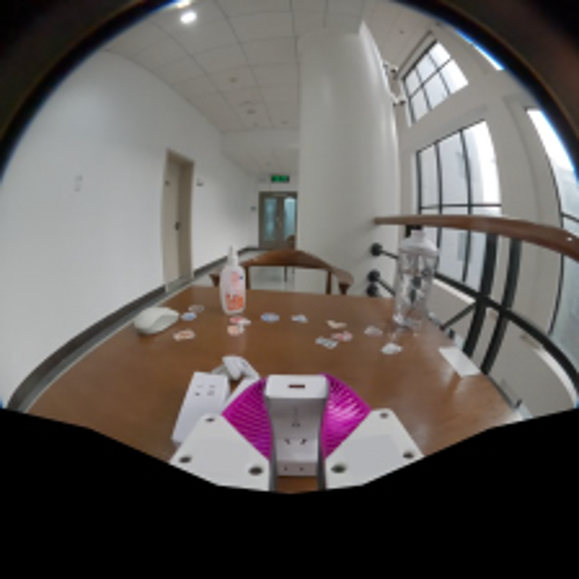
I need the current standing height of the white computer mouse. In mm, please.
approximately 36 millimetres
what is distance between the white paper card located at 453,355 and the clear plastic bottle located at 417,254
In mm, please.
approximately 209 millimetres
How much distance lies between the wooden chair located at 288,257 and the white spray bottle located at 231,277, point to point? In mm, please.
approximately 728 millimetres
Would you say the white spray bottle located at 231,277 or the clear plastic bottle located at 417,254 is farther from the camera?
the white spray bottle
